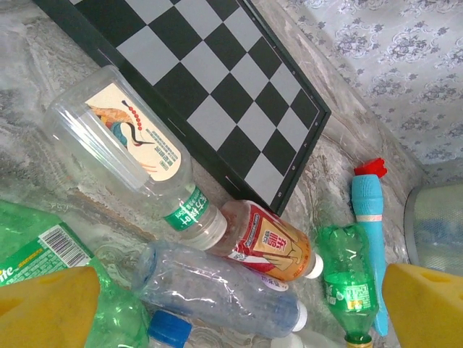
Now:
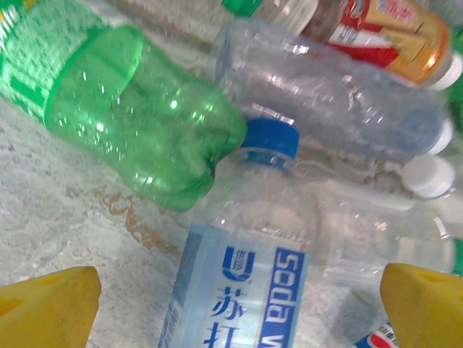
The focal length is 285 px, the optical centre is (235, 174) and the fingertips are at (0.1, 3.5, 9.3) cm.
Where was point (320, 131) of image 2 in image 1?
[212, 317]
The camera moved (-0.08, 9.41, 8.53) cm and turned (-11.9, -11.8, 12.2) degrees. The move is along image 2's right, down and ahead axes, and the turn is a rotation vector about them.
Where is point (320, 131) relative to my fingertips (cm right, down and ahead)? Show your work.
In image 1: (212, 317)
Lens distortion: small
Corrected for the turn = (212, 317) rotated by (11.9, 11.8, -12.2) degrees = (293, 246)
Shift in y = 246 - 131 = 115 px
Pixels from centre = 246 - 174 = 72 px
Depth = (focal length * move down - pixels from centre * move ahead) / shift = (285 * 9.41 - 72 * 8.53) / 115 = (2681.85 - 614.16) / 115 = 2067.69 / 115 = 18.0 cm
Right of the camera = (x - centre x) * depth / focal length = (320 - 235) * 18.0 / 285 = 5.4 cm
Down from the camera = (y - centre y) * depth / focal length = (131 - 174) * 18.0 / 285 = -2.7 cm
Offset = (right, down, depth) - fingertips = (5.4, -2.7, 18.0) - (0.1, 3.5, 9.3) = (5.3, -6.2, 8.7) cm
Is that point where the fingertips would close? no
